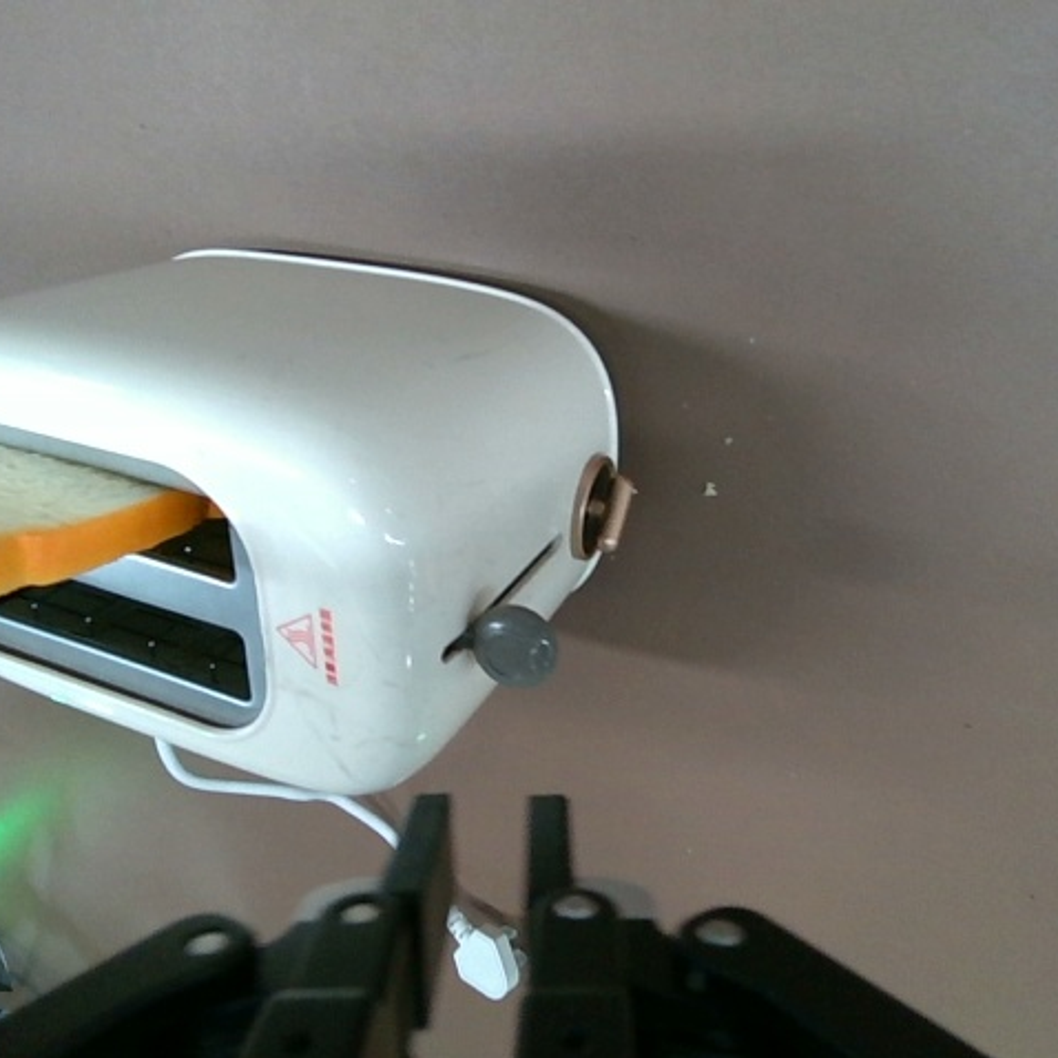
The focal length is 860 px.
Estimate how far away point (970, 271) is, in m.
0.28
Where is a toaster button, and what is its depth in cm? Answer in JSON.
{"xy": [519, 645], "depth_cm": 22.6}
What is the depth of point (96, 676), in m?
0.28
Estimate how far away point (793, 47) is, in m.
0.27
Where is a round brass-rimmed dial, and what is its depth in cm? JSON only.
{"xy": [600, 510], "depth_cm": 31.3}
